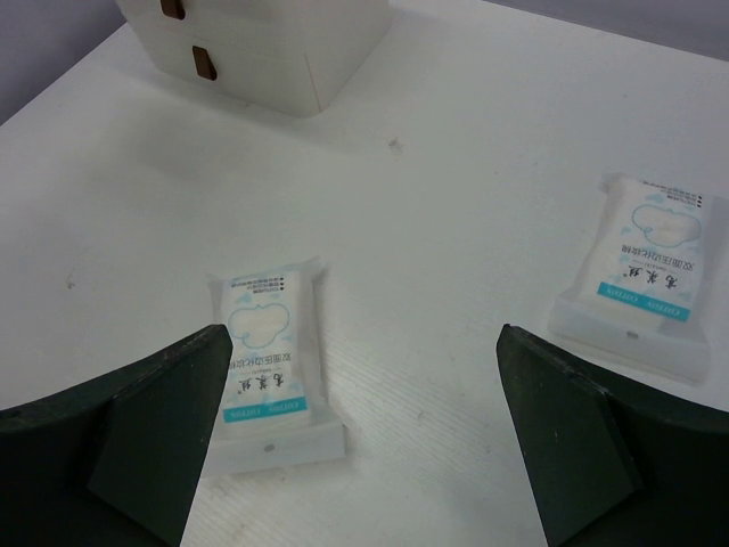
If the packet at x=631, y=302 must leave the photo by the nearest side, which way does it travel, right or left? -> Right
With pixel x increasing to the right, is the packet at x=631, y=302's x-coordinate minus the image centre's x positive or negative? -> Positive
